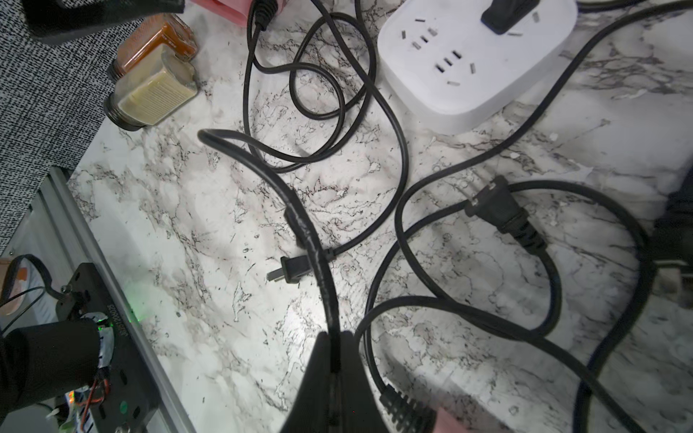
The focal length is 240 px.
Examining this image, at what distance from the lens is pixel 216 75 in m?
0.29

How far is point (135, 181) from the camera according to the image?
31.2 centimetres

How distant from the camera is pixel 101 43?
1.236 ft

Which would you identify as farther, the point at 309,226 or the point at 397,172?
the point at 397,172

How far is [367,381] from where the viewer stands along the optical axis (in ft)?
0.22

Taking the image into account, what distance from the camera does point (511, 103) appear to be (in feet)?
0.56

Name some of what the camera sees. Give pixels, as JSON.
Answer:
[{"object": "black cord", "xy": [300, 221]}]

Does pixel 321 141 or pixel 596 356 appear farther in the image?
pixel 321 141

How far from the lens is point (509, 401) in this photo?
0.14 m

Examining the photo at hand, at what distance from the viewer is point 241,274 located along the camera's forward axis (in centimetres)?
22.5

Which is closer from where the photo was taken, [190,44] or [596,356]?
[596,356]

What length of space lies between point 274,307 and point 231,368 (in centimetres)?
6.3

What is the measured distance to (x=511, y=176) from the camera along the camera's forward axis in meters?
0.16

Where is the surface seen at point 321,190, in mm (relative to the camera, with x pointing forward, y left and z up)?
(211, 14, 16)

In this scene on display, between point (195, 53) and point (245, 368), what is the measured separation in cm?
34.9

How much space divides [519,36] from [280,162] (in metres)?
0.19

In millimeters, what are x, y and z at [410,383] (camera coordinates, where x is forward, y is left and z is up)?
(160, -49, -106)

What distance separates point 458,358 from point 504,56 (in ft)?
0.58
